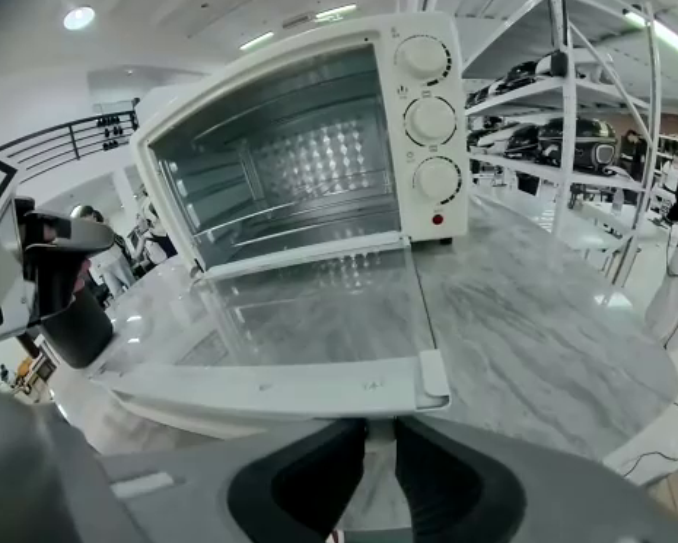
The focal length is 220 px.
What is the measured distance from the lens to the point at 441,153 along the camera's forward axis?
0.205 meters

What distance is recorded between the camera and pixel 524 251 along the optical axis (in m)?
0.221

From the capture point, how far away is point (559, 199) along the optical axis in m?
0.665

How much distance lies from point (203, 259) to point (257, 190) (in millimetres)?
233

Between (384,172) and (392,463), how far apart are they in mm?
478

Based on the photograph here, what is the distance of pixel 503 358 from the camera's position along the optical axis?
11.8cm

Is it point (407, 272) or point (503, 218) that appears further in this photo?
point (503, 218)

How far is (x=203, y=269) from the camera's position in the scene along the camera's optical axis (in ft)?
1.151

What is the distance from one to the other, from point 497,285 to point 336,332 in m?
0.166

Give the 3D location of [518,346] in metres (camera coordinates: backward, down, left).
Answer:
(-0.121, 0.052, -0.129)

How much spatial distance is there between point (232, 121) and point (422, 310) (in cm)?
37.8

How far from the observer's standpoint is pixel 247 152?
470 mm

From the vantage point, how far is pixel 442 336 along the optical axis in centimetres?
15.4

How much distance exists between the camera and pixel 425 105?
7.31 inches

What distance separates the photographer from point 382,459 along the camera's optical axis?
0.097m

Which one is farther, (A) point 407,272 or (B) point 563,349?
(A) point 407,272

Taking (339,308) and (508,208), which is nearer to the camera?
(339,308)

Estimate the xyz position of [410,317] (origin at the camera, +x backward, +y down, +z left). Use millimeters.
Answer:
(-182, 39, -62)

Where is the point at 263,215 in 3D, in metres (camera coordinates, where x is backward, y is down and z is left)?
(-0.530, -0.134, 0.180)

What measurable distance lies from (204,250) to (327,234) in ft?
0.670

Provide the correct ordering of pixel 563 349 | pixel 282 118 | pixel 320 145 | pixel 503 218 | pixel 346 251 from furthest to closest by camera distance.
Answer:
pixel 320 145 > pixel 282 118 > pixel 503 218 > pixel 346 251 > pixel 563 349

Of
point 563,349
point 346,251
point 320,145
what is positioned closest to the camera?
point 563,349

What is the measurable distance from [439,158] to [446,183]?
27mm
